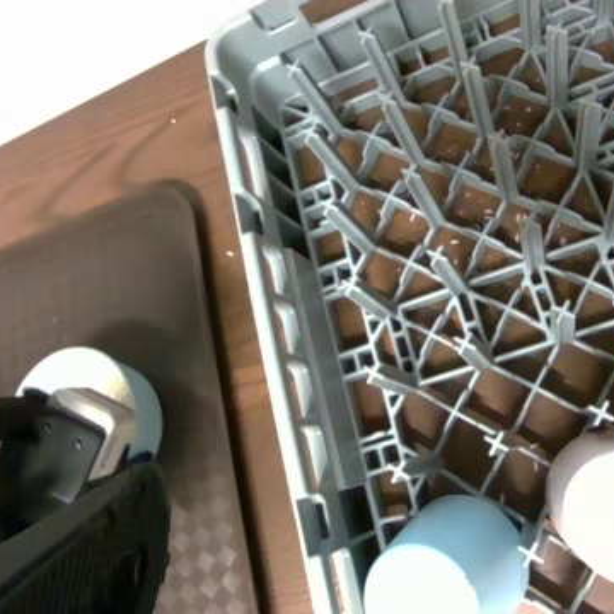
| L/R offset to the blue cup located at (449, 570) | 1.1 in right |
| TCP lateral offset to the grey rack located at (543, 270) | 3.9 in right |
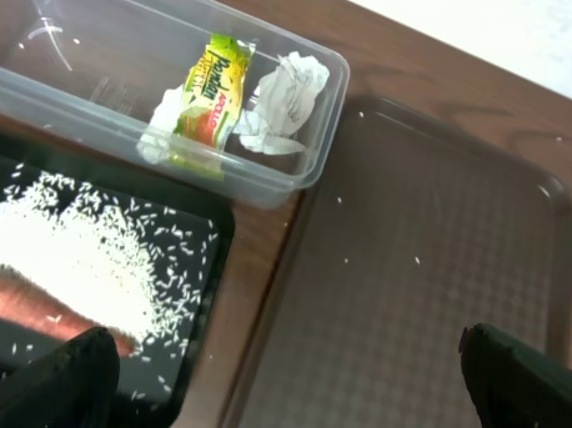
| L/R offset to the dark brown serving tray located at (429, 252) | 5.7 in right |
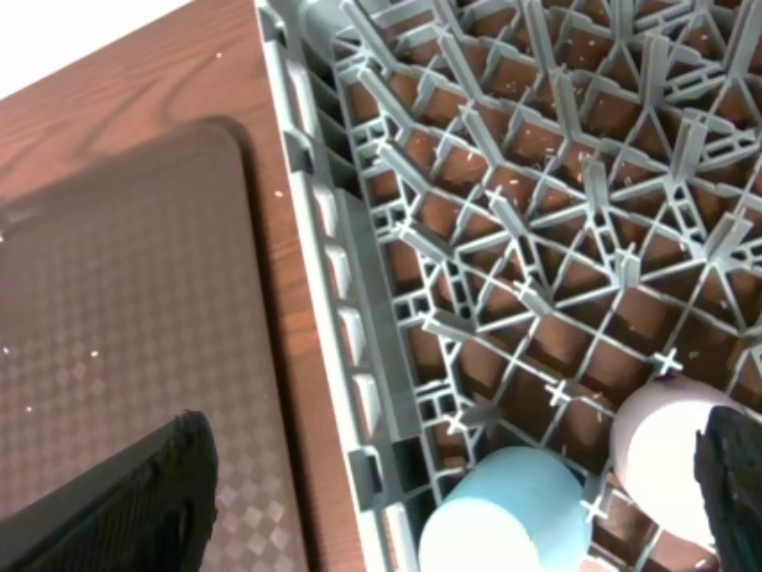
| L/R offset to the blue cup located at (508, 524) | 1.1 in right |
